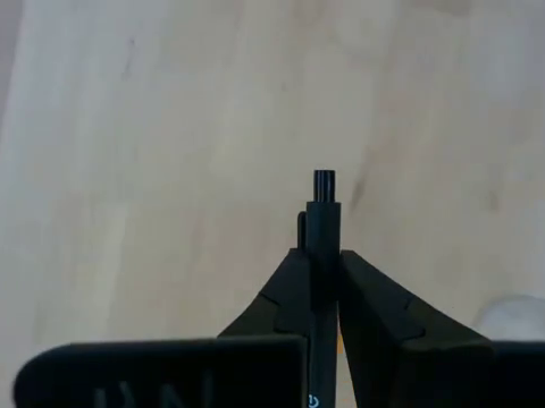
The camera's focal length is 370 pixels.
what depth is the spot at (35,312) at 251 mm.
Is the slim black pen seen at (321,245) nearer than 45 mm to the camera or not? No.
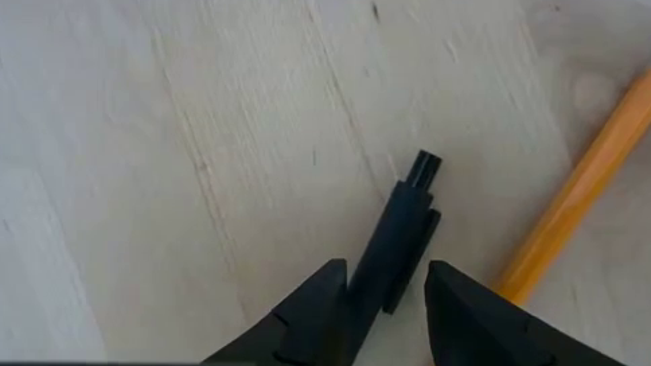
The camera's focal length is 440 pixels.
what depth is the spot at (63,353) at 132 mm.
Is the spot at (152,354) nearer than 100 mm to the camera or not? No.
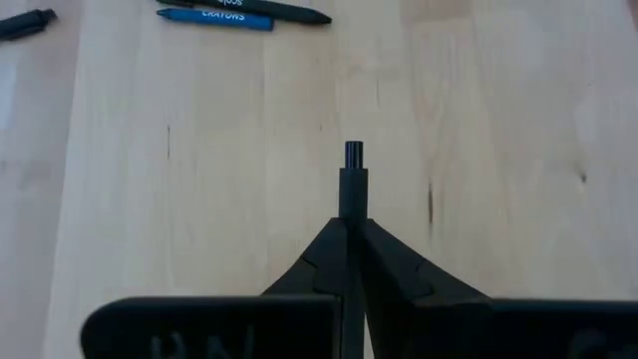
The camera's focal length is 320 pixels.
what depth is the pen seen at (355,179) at 109 mm.
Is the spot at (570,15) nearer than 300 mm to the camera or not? Yes.
